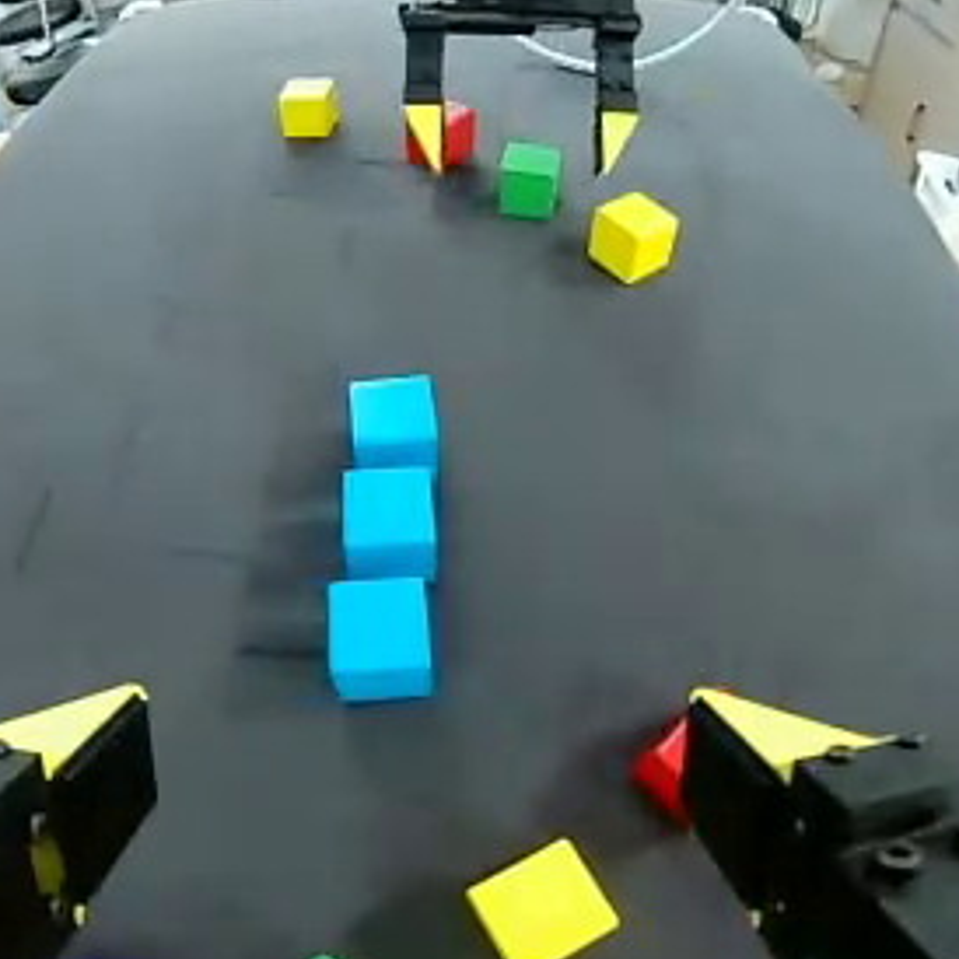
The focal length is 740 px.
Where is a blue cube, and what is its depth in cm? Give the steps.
Pixel: (376, 617)
Opposite edges: (330, 640), (428, 640)
Apparent size = 428 - 330 = 98 px
Real size ≈ 2.9 cm
Distance from the camera = focal length * real size / apparent size = 740 * 2.9 / 98 = 21.9 cm
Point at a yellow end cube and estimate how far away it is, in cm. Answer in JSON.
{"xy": [540, 908], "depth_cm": 16.4}
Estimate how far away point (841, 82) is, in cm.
216.8
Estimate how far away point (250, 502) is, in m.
0.282
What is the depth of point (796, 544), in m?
0.261
